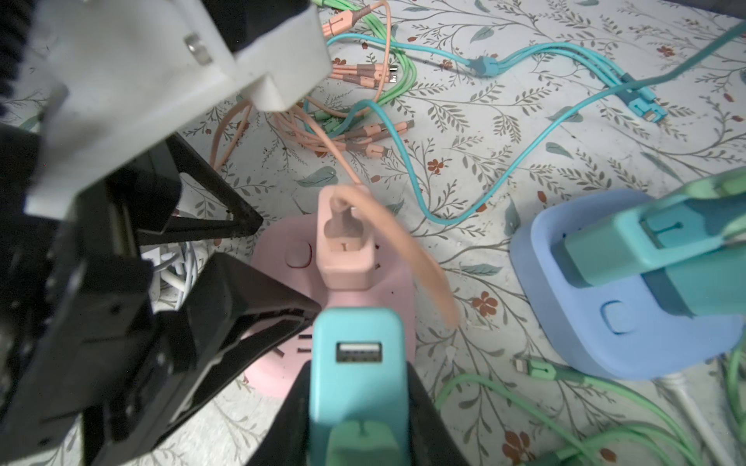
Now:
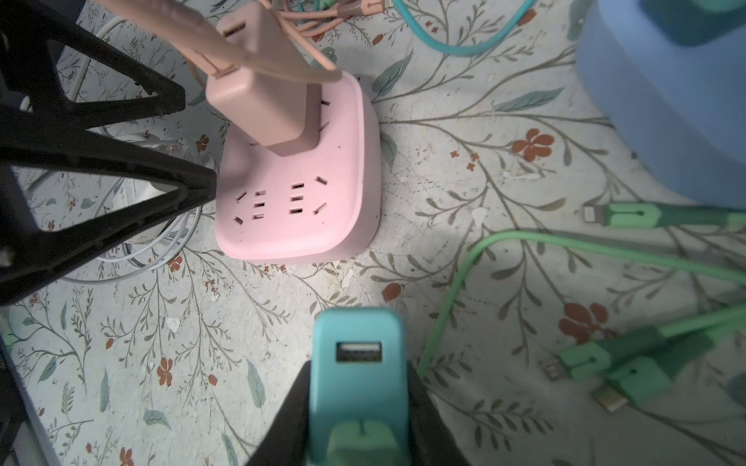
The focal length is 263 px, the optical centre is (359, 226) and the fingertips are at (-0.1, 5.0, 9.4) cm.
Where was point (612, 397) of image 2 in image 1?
out of view
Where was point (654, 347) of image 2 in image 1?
[554, 464]
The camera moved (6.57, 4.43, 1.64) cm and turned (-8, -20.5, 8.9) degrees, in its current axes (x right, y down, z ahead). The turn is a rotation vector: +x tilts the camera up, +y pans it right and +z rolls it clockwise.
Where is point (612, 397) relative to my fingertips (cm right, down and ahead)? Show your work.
In image 1: out of view, so can't triangulate
Depth ≈ 9.0 cm
Right of the camera ≈ 8.8 cm
Down from the camera ≈ 5.5 cm
Offset = (right, down, depth) − fingertips = (8.8, 5.5, 9.0) − (-0.1, 5.0, 9.4) = (8.9, 0.5, -0.4) cm
Is that point where the fingertips would close? no
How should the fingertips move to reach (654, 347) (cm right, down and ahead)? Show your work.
In image 1: (554, 464)
Lens distortion: small
Without the rotation = (554, 464) rotated by (8, 20.5, -8.9) degrees = (768, 444)
Shift in x = 768 − 654 = 114 px
Pixels from centre = 768 − 359 = 409 px
Depth = (focal length × move right − pixels from centre × move ahead) / shift = (263 × 6.57 − 409 × 1.64) / 114 = (1727.91 − 670.76) / 114 = 1057.15 / 114 = 9.3 cm
Right of the camera ≈ 10.5 cm
Down from the camera ≈ 4.0 cm
Offset = (right, down, depth) − fingertips = (10.5, 4.0, 9.3) − (-0.1, 5.0, 9.4) = (10.6, -1.0, -0.1) cm
Is that point where the fingertips would close? no
